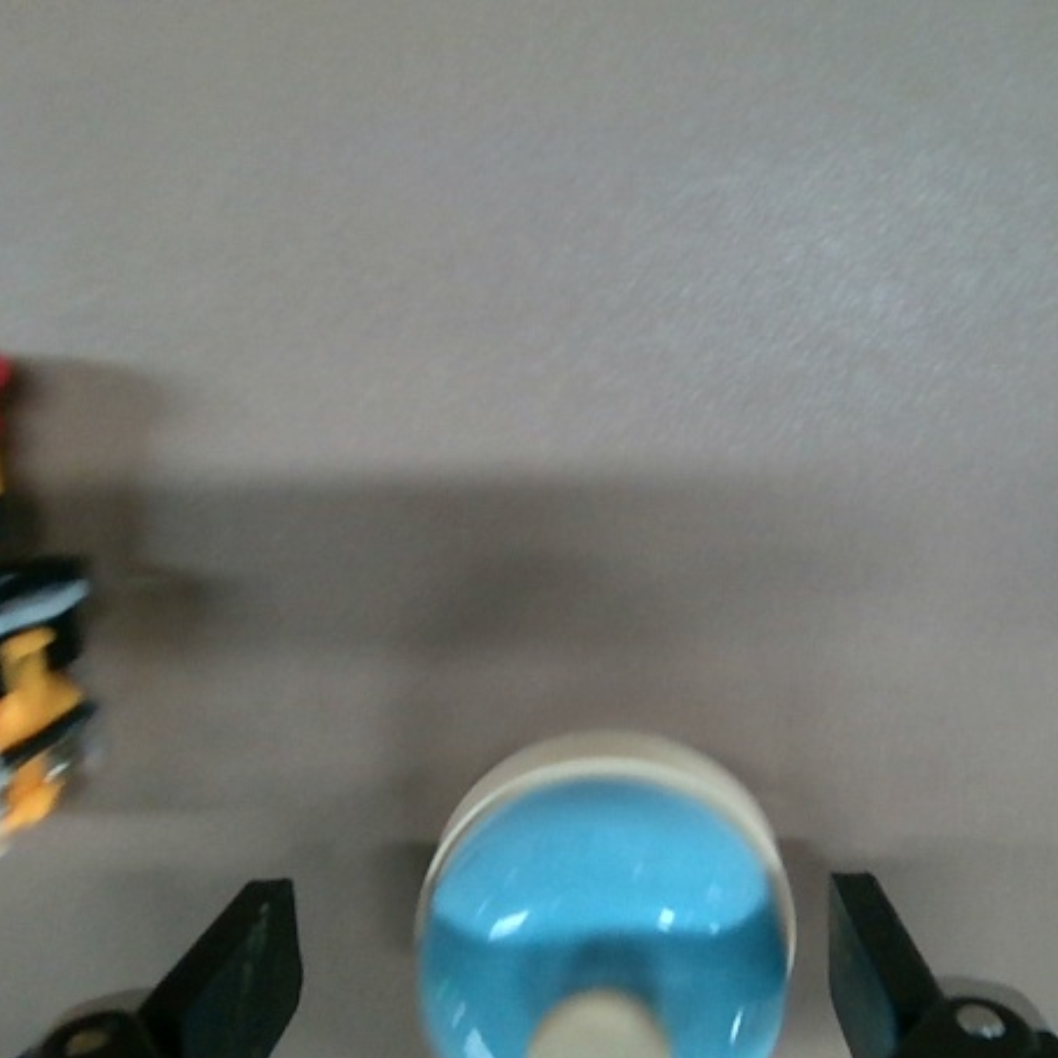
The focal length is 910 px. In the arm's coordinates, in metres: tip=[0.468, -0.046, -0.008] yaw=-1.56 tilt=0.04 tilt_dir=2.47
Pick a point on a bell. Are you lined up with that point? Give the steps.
Bell: at (606, 923)
Where the gripper would land: (562, 893)
Gap right in the picture ≈ 0.009 m
Gap up in the picture ≈ 0.014 m (measured parallel to the ground, though from here the point appears below the landing spot)
Picture right, in the arm's axes = (cos(yaw), sin(yaw)) = (cos(-1.56), sin(-1.56)) = (0.011, -1.000)
Picture up, in the arm's axes = (-sin(yaw), cos(yaw)) = (1.000, 0.011)
Move = gap right × picture right + gap up × picture up = 0.009 × (0.011, -1.000) + 0.014 × (1.000, 0.011) = (0.014, -0.009) m
New position = tip + move = (0.468, -0.046) + (0.014, -0.009) = (0.482, -0.055) m
Length of the move = √(0.014² + (-0.009)²) = 0.017 m
Lined up (within 0.02 m)? 0.017 < 0.02, so yes
